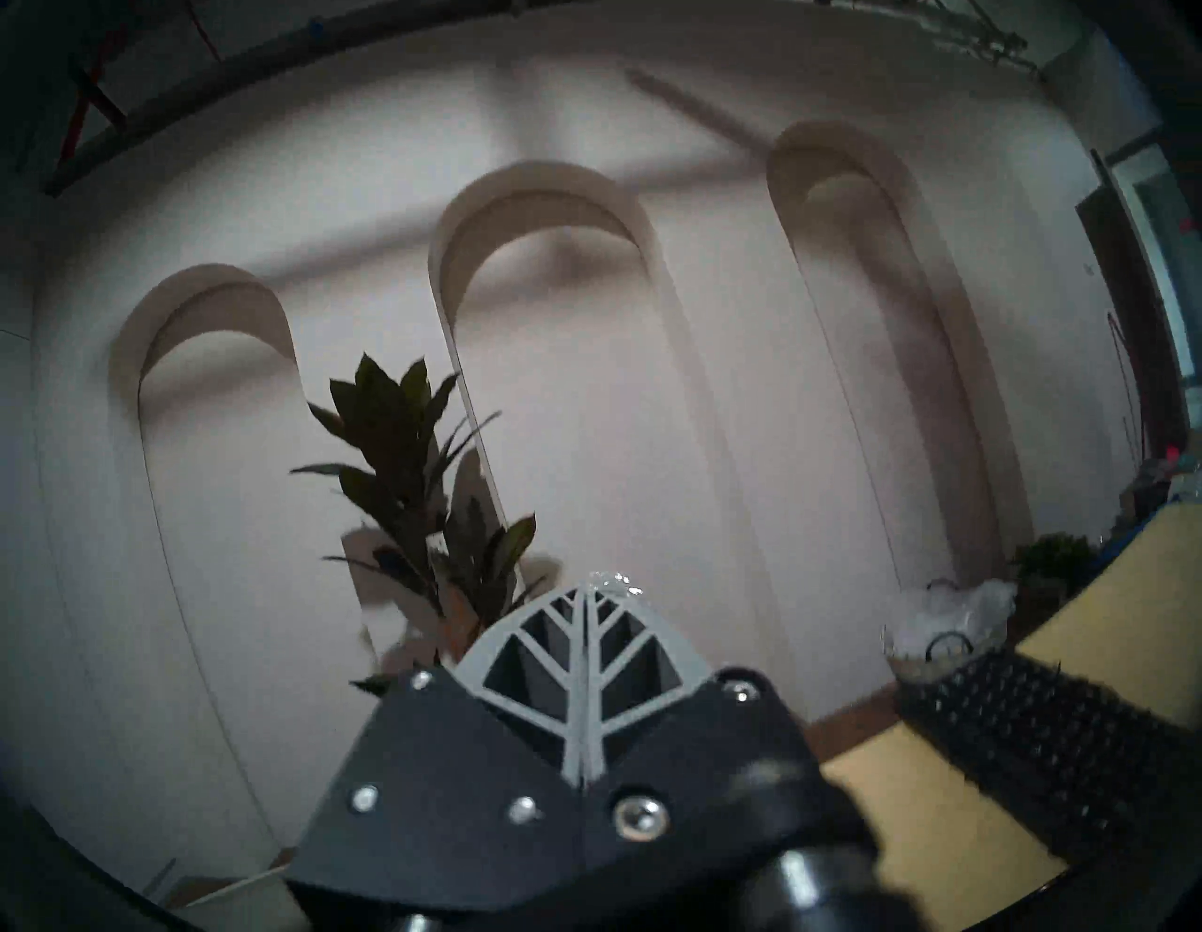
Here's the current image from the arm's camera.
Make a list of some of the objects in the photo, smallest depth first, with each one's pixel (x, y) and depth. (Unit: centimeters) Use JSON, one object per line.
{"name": "small green plant", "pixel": [392, 423], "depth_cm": 114.1}
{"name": "clear plastic bag", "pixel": [927, 633], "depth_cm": 117.1}

